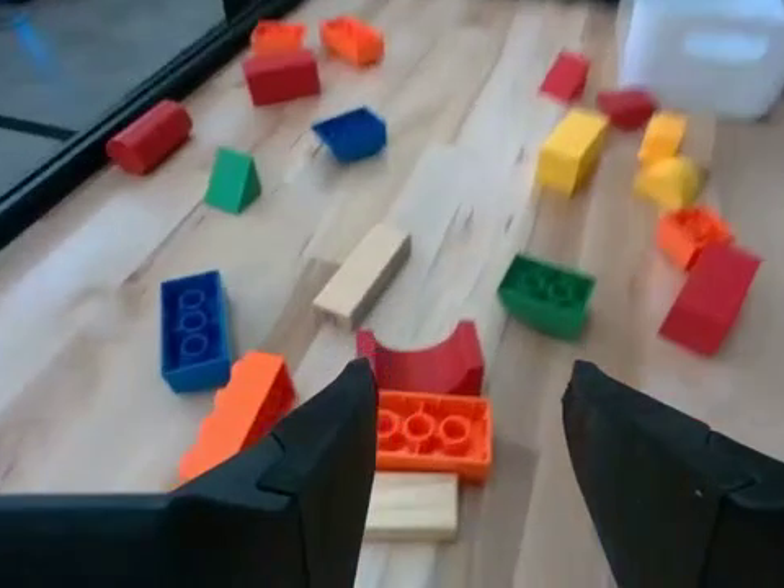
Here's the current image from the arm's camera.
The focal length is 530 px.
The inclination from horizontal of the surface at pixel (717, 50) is 90°.
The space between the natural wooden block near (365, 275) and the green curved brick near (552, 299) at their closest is 0.06 meters.
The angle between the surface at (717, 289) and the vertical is 89°.
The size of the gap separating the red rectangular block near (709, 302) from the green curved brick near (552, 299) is 0.04 meters.
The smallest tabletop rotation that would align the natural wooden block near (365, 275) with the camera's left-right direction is 61°.
